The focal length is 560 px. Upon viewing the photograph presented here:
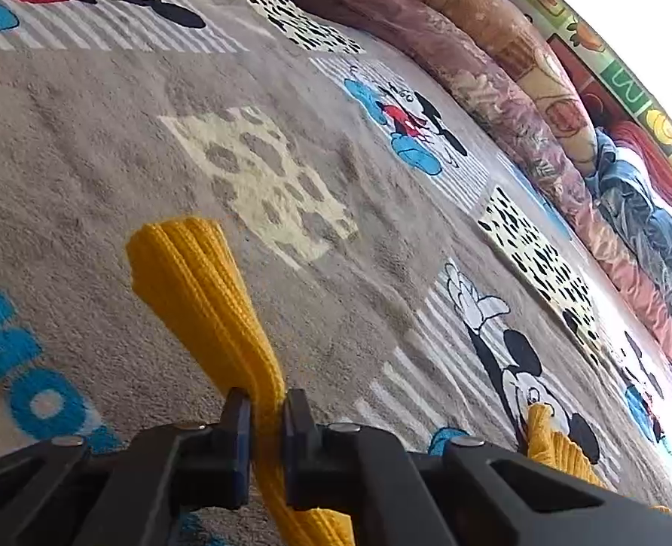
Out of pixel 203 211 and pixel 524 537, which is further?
pixel 203 211

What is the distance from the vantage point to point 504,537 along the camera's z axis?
2.77 inches

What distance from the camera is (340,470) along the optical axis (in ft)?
0.33

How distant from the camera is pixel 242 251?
0.33m

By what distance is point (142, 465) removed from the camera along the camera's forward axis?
0.276 feet

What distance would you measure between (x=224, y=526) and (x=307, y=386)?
0.324 feet

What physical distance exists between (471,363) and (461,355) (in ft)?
0.05

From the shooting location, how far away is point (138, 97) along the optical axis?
35.4 centimetres

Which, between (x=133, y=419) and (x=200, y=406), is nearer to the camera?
(x=133, y=419)

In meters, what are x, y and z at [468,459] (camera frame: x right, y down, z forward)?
(0.023, 0.032, 0.092)

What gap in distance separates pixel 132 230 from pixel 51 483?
212 millimetres

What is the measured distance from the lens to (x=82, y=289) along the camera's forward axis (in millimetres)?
223

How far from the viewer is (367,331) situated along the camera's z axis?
0.36 meters

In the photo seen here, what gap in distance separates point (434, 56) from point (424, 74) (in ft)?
0.17

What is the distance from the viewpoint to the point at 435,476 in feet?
0.31

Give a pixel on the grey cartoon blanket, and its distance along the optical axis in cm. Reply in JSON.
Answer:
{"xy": [37, 147], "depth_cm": 25.7}

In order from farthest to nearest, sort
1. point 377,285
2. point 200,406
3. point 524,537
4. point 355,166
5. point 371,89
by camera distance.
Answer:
1. point 371,89
2. point 355,166
3. point 377,285
4. point 200,406
5. point 524,537

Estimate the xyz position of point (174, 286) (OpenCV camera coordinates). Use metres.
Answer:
(-0.041, 0.003, 0.139)
